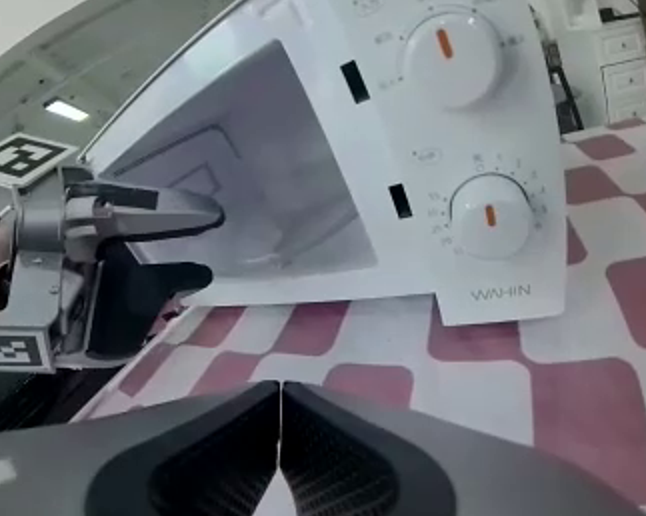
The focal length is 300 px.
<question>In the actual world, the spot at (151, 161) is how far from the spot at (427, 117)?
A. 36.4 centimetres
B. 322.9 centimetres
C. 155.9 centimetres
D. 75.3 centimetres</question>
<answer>A</answer>
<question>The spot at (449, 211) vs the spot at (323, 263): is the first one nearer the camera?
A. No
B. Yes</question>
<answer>B</answer>
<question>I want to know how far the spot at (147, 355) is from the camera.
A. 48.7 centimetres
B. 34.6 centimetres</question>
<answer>B</answer>
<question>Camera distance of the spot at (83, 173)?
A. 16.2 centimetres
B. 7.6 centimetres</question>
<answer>A</answer>
